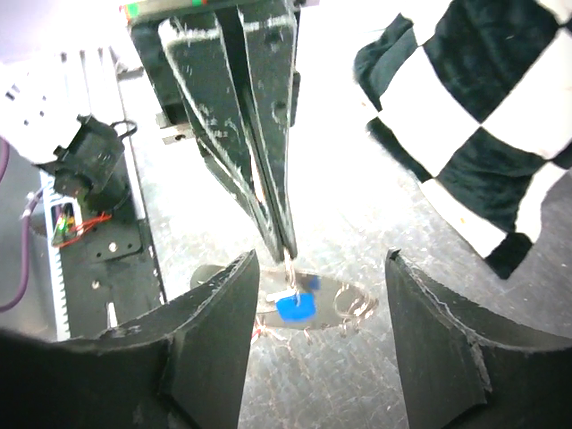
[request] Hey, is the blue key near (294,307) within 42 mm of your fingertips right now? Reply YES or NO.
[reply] NO
